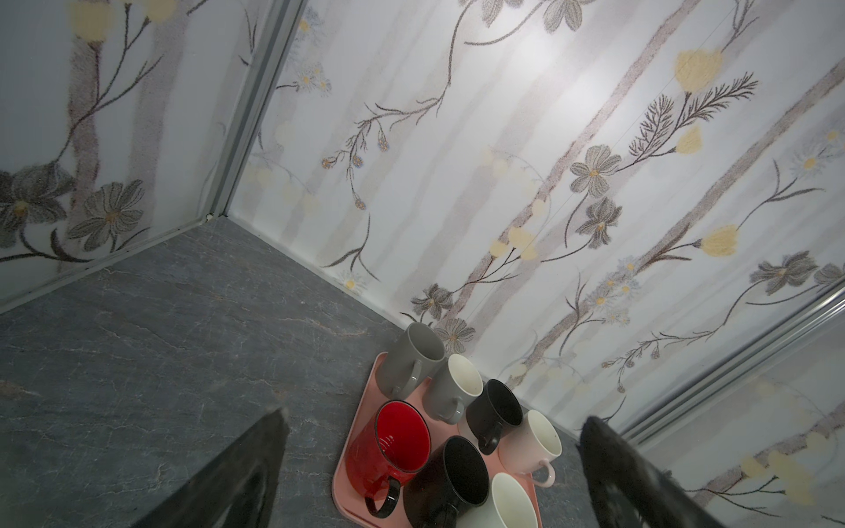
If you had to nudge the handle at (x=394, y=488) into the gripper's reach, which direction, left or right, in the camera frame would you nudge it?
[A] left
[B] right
B
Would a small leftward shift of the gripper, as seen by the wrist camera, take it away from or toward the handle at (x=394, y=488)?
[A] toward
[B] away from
A
